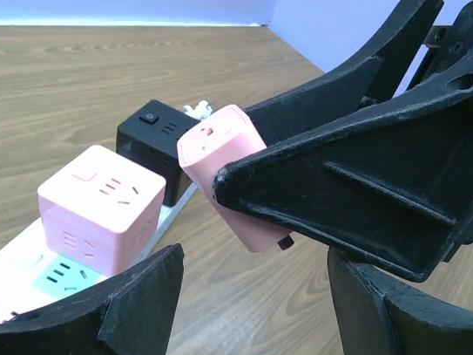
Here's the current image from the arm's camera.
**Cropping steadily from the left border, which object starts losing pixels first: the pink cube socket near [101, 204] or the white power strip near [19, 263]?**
the white power strip

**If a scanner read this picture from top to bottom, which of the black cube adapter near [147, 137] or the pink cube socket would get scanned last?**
the pink cube socket

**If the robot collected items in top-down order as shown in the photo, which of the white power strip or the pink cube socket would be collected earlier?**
the pink cube socket

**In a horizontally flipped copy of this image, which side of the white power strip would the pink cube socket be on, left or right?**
left

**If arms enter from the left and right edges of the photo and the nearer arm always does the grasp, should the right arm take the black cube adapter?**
no

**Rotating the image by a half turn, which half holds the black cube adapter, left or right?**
right

